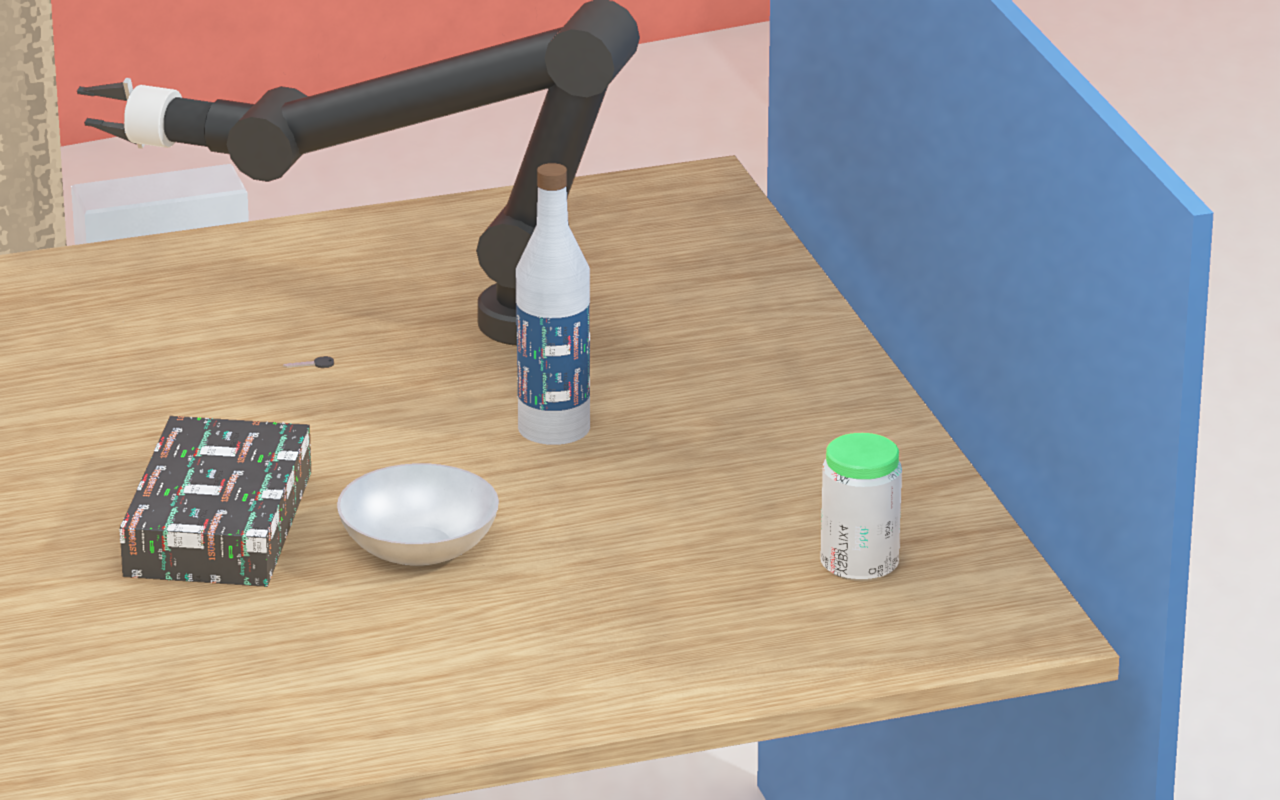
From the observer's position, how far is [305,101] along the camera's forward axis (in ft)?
16.518

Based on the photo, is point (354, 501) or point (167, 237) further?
point (167, 237)

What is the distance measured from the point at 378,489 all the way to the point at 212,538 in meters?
0.206

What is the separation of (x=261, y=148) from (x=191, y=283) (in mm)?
220

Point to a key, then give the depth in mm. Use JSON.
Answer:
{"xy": [316, 362], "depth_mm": 5011}

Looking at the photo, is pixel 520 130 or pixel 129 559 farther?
pixel 520 130

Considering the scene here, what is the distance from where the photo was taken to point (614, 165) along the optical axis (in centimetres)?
752.0

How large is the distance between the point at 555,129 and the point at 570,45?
109mm

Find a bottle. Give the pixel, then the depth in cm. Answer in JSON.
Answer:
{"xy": [553, 323], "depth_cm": 479.0}

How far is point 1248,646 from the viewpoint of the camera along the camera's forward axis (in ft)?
20.428

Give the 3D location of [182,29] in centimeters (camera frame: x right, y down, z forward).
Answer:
(-74.6, -60.4, 757.1)

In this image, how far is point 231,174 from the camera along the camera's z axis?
641.2 cm

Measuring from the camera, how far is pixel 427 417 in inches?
193.31

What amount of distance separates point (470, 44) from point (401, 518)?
317.6 centimetres

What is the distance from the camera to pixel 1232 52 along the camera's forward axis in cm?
791.1

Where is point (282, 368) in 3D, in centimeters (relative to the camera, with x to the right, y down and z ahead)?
(-38.5, -3.4, 500.5)

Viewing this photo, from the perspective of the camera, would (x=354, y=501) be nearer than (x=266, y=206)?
Yes

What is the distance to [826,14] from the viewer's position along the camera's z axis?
521.2 cm

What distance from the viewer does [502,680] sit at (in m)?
4.453
